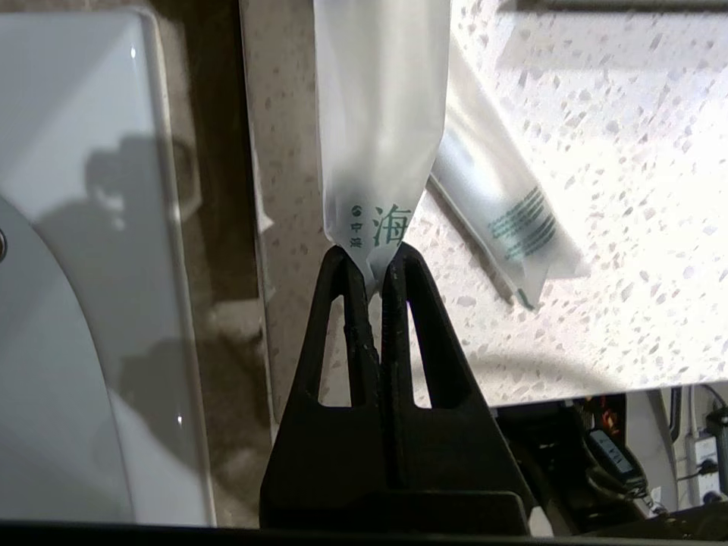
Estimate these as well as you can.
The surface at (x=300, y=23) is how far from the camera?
17.0 cm.
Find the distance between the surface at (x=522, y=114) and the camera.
18.7 cm.
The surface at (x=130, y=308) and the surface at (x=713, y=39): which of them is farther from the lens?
The surface at (x=130, y=308).
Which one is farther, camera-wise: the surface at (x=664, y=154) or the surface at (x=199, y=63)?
The surface at (x=199, y=63).
